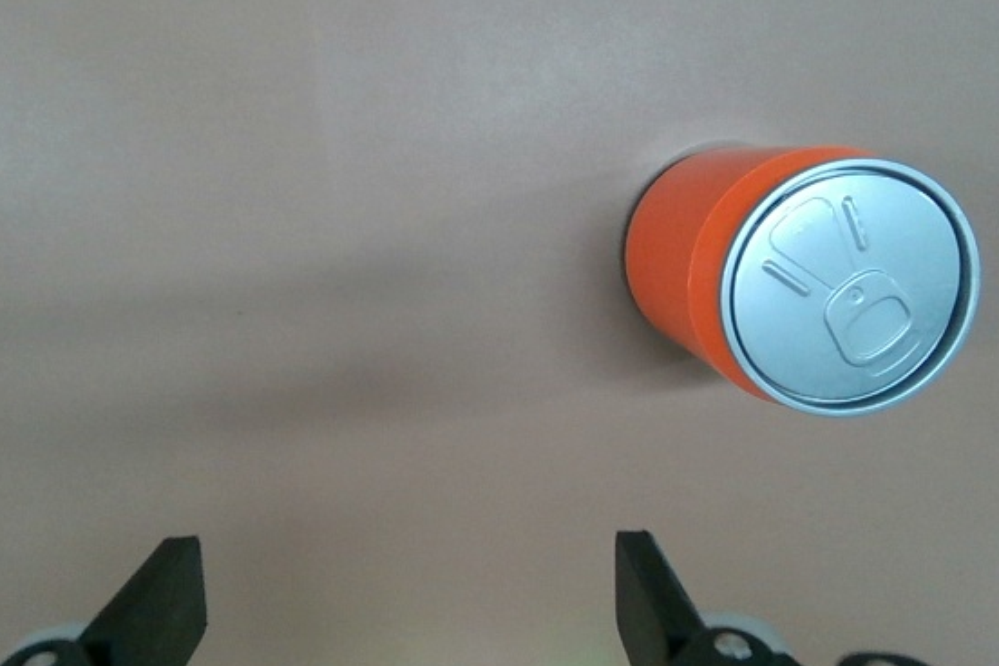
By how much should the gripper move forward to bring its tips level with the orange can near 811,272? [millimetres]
about 272mm

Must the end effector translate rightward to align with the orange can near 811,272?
yes

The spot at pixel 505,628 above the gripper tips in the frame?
no

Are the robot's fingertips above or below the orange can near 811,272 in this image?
below

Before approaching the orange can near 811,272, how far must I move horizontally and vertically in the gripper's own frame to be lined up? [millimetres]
233mm to the right / 38mm up

